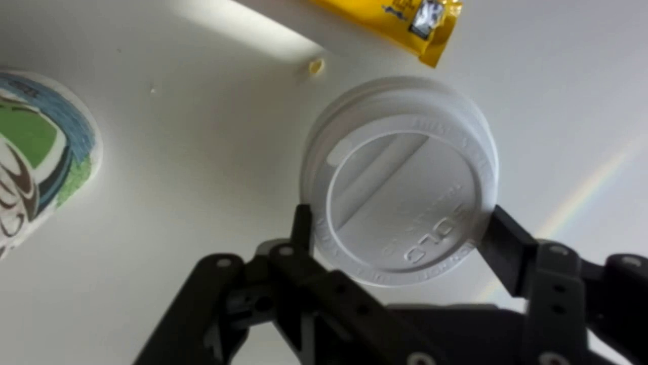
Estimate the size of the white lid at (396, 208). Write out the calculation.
Physical size: about 9.3 cm
Edge pixels: (391, 286), (406, 77)
Size in the image = sqrt((406 - 391)^2 + (286 - 77)^2) = 210 px
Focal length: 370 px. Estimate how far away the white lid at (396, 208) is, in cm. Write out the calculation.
Distance = focal length * physical size / size in the image = 370 * 9.3 / 210 = 16.4 cm
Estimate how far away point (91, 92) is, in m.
0.171
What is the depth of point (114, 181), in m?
0.189
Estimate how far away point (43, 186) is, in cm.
13.3
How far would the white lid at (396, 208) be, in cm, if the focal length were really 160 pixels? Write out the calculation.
Distance = focal length * physical size / size in the image = 160 * 9.3 / 210 = 7.1 cm
